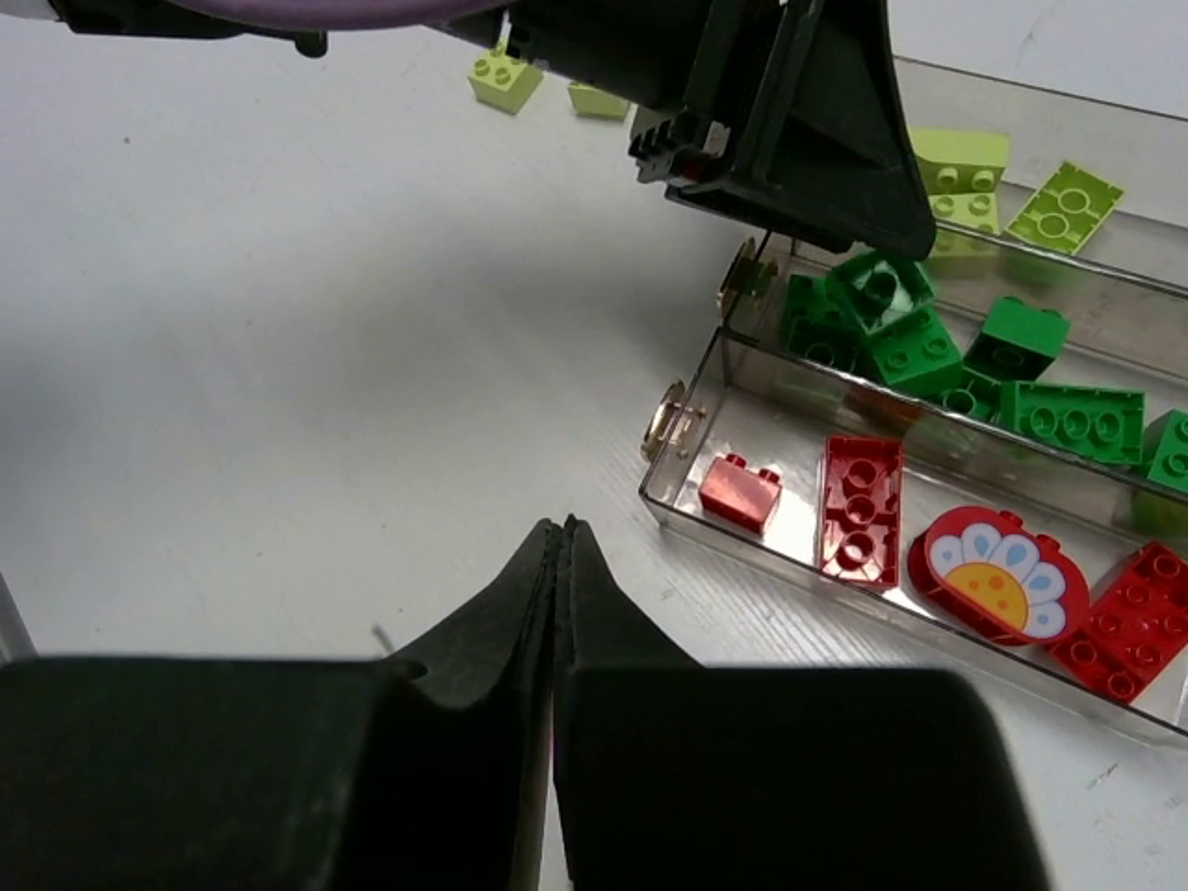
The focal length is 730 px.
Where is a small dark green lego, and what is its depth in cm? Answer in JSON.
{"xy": [1021, 338], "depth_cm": 30.9}
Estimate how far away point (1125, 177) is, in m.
0.331
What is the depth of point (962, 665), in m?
0.303
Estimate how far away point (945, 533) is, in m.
0.292
